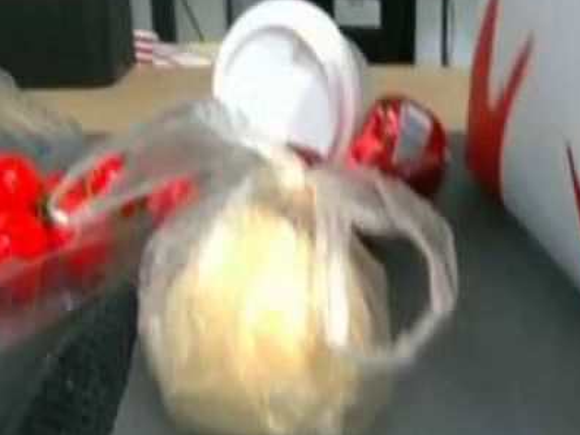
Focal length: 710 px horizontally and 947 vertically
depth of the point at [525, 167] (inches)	13.4
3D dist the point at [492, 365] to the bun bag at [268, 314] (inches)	4.1
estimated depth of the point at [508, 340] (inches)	11.7
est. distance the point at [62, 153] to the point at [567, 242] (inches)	12.3
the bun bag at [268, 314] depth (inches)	9.3
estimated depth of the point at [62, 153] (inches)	18.4
